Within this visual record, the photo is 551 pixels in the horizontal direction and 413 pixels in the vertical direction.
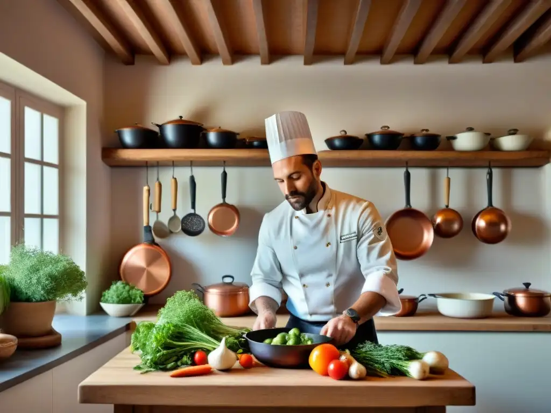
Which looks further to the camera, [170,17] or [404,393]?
[170,17]

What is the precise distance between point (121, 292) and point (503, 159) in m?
2.47

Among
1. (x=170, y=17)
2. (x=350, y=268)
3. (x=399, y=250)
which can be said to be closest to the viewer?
(x=350, y=268)

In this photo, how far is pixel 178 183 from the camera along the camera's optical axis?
3605mm

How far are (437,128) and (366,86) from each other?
552mm

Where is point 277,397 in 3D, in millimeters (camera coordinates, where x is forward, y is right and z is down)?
(1430, 5, 509)

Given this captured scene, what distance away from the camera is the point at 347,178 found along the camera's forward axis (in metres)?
3.57

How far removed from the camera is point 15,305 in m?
2.23

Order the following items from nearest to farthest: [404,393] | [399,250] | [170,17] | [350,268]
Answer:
1. [404,393]
2. [350,268]
3. [170,17]
4. [399,250]

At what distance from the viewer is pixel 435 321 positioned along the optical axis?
305 cm

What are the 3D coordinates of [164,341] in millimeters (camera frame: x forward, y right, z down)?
(1632, -336, 409)

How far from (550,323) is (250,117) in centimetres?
219

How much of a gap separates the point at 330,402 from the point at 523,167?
8.92 ft

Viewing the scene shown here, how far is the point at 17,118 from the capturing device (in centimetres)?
275

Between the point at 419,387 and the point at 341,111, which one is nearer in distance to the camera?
the point at 419,387

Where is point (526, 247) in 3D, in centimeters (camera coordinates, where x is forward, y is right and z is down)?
(353, 165, 27)

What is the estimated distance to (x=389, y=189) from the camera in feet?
11.7

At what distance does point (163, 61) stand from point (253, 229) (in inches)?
49.5

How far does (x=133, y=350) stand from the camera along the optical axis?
1.82m

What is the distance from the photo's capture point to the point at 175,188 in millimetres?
3443

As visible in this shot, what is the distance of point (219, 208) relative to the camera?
352 centimetres

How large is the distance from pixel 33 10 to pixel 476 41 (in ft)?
8.05

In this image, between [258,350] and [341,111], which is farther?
[341,111]
